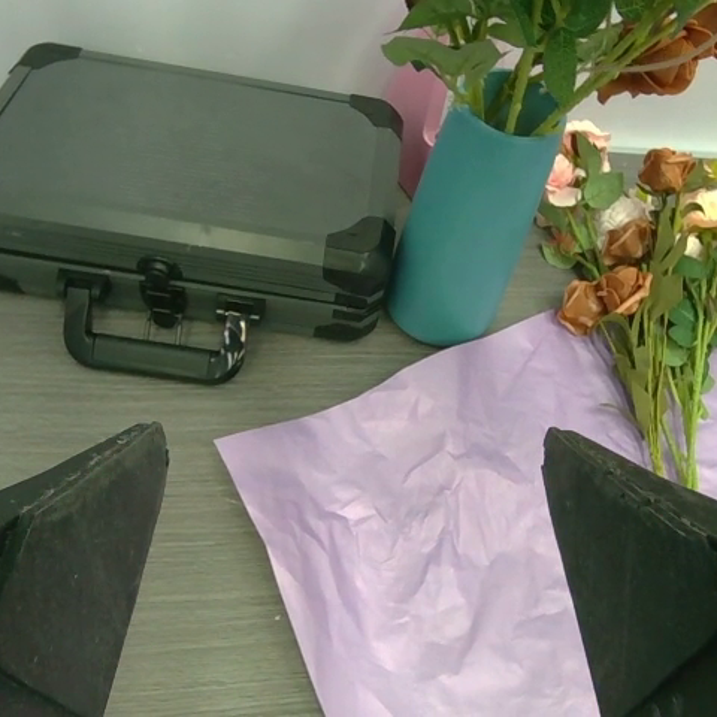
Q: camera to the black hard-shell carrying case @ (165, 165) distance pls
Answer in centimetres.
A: I'd estimate 49 cm.
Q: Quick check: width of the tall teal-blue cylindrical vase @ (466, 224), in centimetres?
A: Somewhere near 9 cm.
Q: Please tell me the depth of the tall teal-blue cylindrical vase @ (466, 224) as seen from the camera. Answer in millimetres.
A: It's 444 mm away.
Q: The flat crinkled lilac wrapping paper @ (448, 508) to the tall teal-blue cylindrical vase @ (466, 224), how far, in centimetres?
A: Roughly 20 cm.
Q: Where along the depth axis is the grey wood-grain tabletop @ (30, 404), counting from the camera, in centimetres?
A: 48 cm or so.
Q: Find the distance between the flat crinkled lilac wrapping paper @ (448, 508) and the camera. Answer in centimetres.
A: Somewhere near 47 cm.
